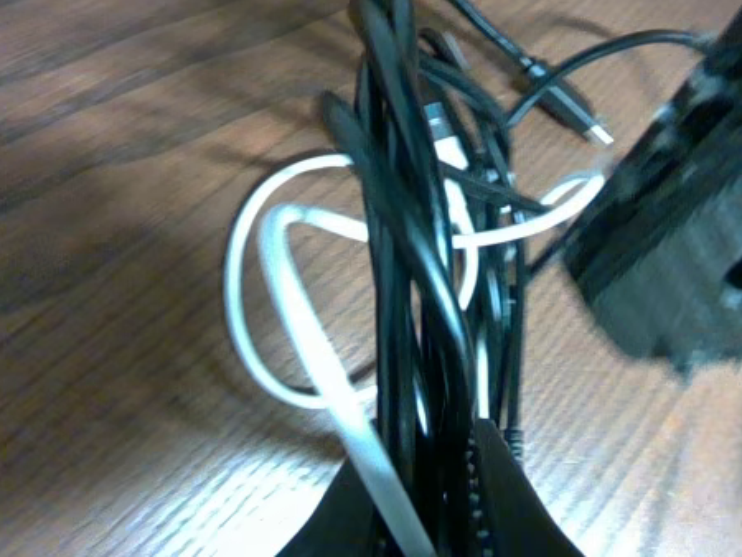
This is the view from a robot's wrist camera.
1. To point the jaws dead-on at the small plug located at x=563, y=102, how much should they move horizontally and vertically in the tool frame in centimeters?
4.9 centimeters to the right / 3.7 centimeters up
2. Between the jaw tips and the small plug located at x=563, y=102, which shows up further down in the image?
the jaw tips
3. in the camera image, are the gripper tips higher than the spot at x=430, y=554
yes
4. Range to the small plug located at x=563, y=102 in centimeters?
about 19.9 centimeters
